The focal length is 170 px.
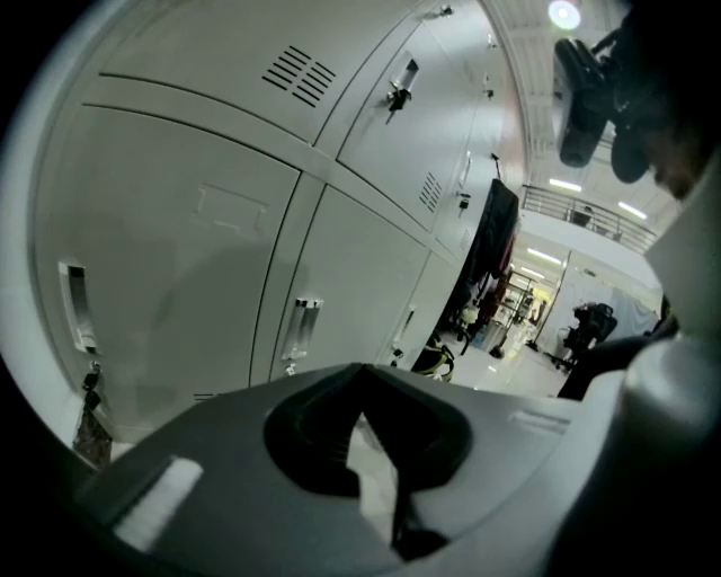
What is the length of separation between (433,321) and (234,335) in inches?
23.57

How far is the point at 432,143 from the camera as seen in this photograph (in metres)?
0.252

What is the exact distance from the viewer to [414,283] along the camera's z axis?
0.389 meters

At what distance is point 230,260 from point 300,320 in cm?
12.1

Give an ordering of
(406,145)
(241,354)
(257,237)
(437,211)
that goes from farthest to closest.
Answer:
1. (437,211)
2. (406,145)
3. (241,354)
4. (257,237)

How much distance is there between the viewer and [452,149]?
29.4cm

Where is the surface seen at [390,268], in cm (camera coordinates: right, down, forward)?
(5.3, -3.1, 31.2)

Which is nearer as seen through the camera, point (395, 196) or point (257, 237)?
point (257, 237)

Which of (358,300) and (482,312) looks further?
(482,312)

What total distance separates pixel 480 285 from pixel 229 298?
1.523m

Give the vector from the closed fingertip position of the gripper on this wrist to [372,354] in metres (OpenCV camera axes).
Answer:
(0.017, 0.116, 0.289)

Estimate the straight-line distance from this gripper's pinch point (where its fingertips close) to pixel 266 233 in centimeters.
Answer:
16.0

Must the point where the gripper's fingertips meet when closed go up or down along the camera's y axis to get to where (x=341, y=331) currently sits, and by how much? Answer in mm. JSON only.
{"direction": "down", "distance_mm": 30}

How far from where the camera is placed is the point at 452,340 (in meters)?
1.248

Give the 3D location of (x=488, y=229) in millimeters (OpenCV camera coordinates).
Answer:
(881, -392, 996)

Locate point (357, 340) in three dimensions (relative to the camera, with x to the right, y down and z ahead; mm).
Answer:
(-9, 114, 338)

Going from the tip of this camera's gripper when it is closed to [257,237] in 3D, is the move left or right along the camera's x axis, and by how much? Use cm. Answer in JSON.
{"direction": "left", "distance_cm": 11.5}

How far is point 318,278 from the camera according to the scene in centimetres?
22.4

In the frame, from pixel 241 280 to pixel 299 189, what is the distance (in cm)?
11.5

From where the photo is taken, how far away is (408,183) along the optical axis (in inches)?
10.07

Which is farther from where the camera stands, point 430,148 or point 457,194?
point 457,194

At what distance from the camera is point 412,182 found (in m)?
0.262

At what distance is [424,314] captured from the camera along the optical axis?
0.507 meters

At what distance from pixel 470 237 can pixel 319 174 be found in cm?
57.6

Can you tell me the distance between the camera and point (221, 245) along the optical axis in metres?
0.135

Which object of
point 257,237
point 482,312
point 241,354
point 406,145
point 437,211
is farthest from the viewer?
point 482,312
